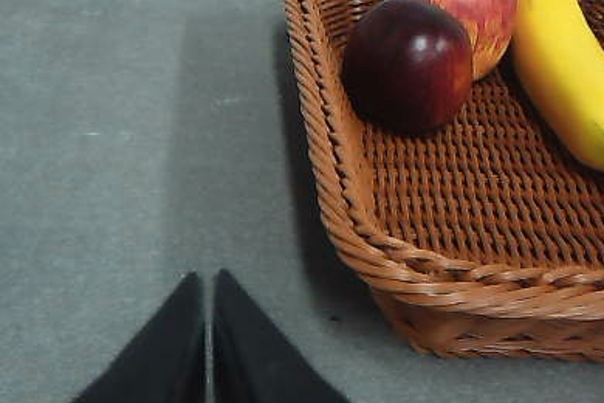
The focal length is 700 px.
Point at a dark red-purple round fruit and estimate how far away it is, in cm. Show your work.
Location: (409, 56)
Endpoints: (388, 128), (429, 3)
Apparent size = √((429 − 388)² + (128 − 3)²) = 132 px
Actual size ≈ 6.4 cm
Depth = focal length × actual size / apparent size = 700 × 6.4 / 132 = 33.9 cm
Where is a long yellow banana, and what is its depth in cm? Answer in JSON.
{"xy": [575, 84], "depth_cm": 33.8}
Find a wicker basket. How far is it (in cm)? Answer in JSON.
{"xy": [493, 247], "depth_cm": 29.2}
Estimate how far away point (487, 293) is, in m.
0.204
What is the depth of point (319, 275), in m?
0.287
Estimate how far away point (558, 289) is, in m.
0.206
